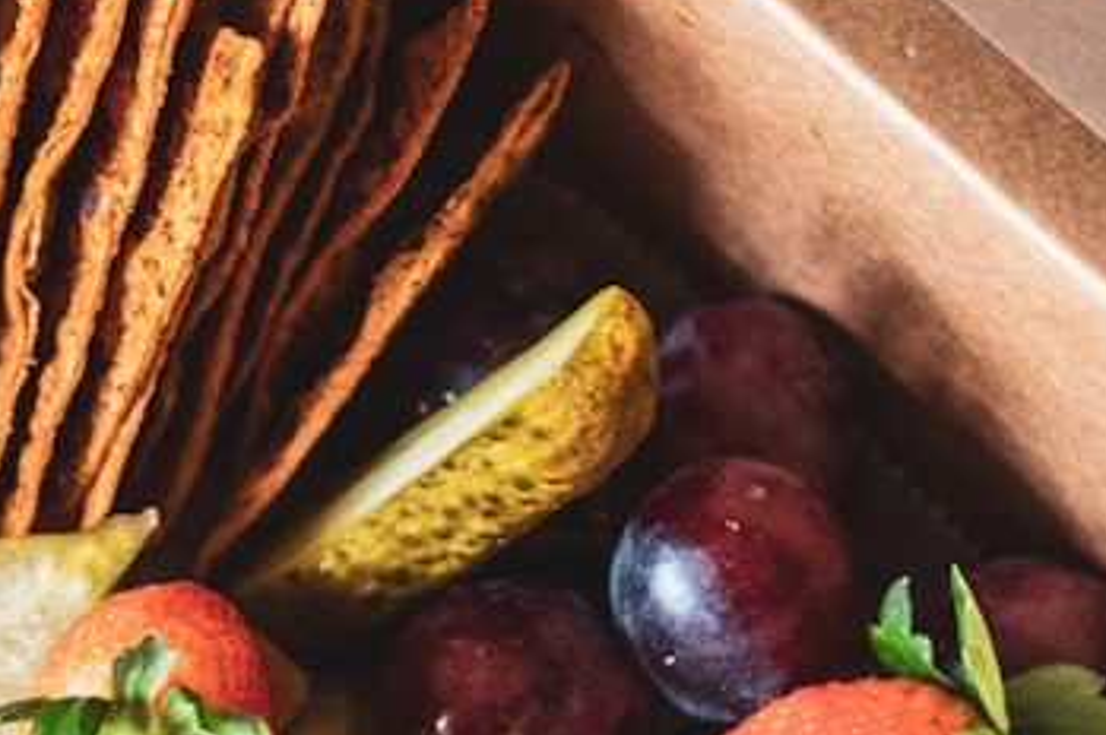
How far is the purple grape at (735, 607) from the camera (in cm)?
62.8
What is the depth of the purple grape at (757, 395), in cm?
65.0
